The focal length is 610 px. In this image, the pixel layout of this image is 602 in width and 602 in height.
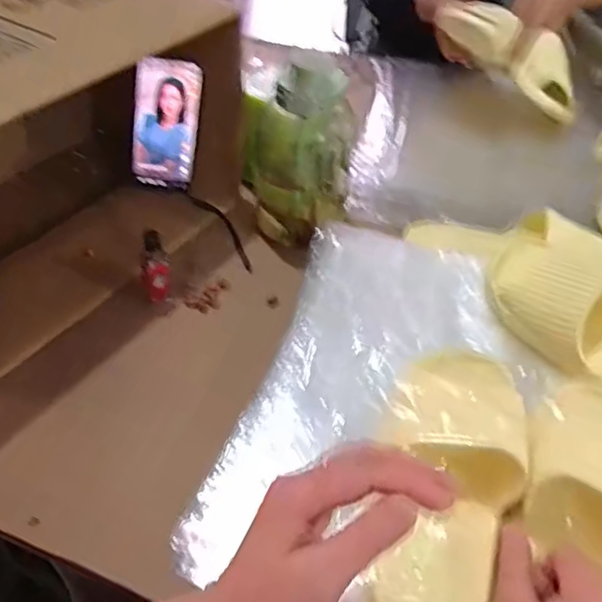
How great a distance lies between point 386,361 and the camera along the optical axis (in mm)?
565

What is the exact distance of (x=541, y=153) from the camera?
0.95 metres

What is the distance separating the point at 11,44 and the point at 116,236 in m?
0.25

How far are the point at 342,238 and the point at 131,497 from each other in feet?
1.13

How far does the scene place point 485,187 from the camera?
87.9 centimetres

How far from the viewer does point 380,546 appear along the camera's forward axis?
29.9 centimetres

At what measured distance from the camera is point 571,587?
414 mm

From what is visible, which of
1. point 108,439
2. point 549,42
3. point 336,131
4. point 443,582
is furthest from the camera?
point 549,42

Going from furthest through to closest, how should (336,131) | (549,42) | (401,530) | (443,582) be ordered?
1. (549,42)
2. (336,131)
3. (443,582)
4. (401,530)

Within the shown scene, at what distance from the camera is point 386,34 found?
1.25 m

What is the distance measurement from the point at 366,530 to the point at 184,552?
0.710 ft

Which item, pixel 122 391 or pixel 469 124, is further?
pixel 469 124

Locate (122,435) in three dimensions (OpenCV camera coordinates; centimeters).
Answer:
(-16.6, 12.4, 54.5)

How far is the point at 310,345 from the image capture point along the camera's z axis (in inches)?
22.52

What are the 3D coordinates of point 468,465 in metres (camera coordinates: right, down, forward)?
(0.119, 0.120, 0.461)

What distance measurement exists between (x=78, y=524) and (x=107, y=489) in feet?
0.12

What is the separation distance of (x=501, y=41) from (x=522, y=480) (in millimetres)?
671

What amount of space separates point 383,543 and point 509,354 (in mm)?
319

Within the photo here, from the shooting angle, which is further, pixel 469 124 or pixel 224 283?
pixel 469 124

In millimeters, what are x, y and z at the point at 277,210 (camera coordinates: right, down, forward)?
(-32, -109, 728)

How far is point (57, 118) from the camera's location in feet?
2.42

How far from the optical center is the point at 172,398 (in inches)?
22.85

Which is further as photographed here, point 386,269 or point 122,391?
point 386,269
